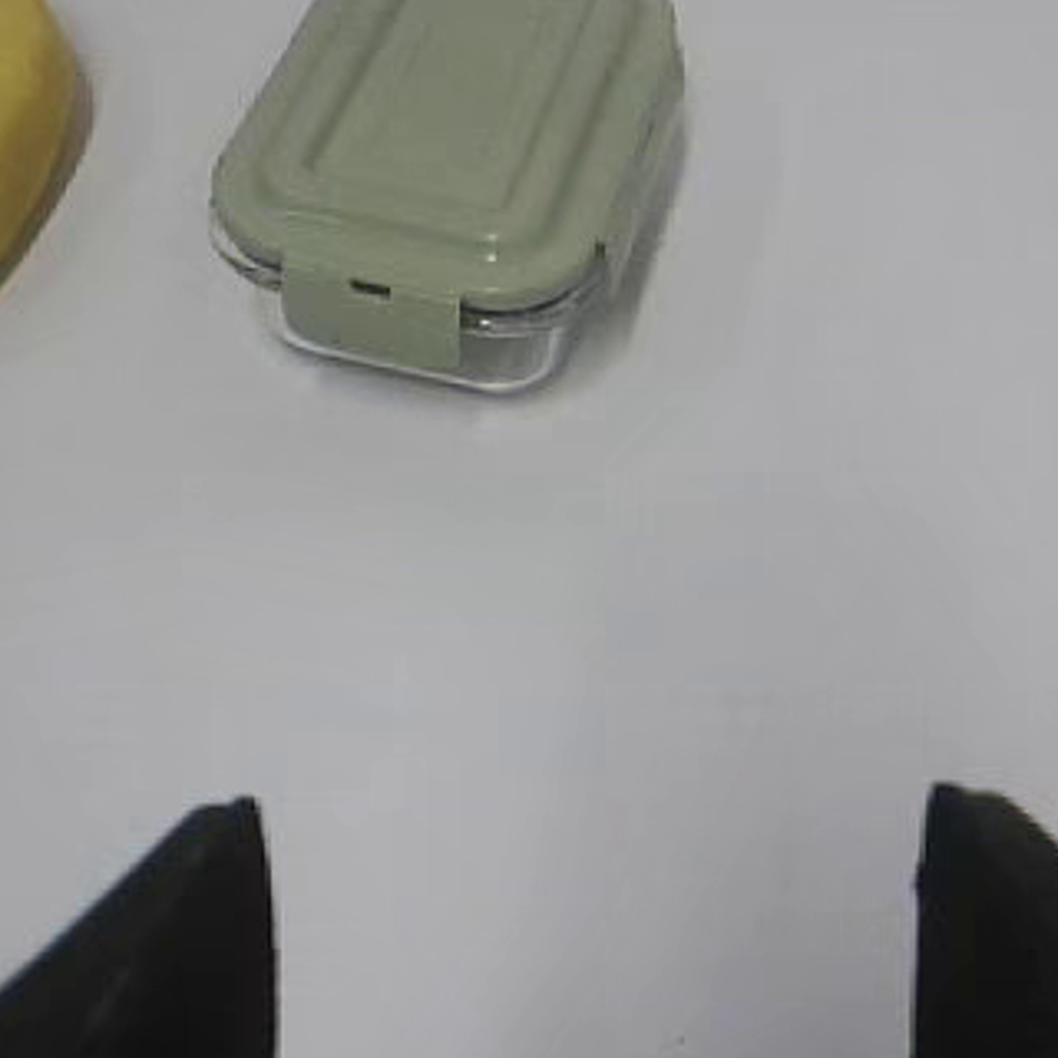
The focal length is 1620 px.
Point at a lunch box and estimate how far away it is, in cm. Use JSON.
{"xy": [447, 150], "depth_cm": 42.5}
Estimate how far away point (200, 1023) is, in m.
0.097
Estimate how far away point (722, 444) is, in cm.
44.5
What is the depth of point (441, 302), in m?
0.402
